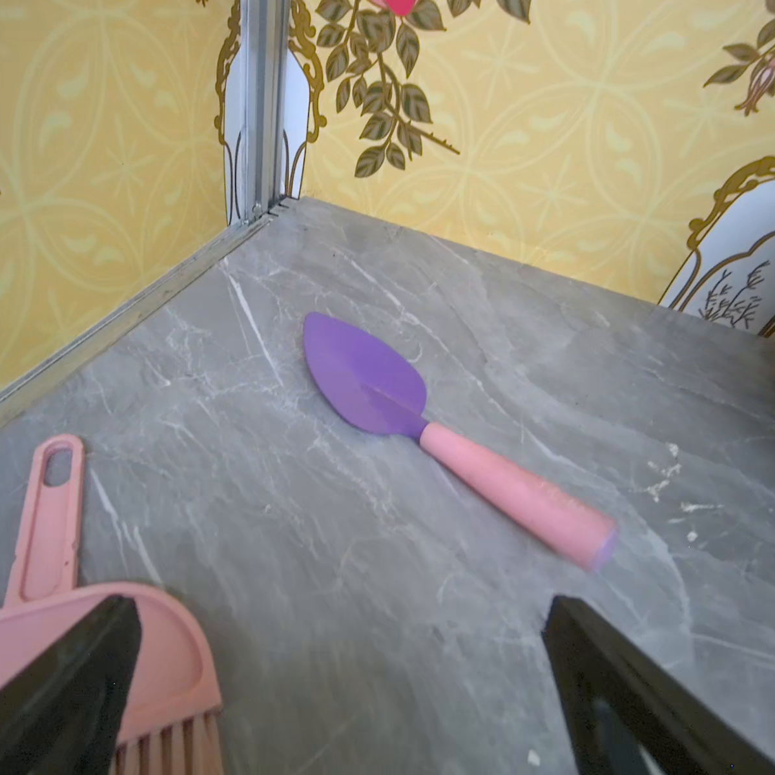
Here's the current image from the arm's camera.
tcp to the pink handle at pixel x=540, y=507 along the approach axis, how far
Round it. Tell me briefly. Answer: 4 inches.
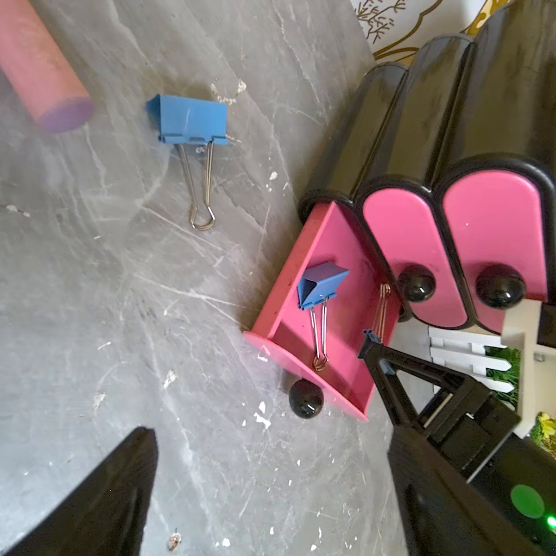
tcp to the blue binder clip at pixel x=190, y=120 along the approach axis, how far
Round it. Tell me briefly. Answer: 6 inches.
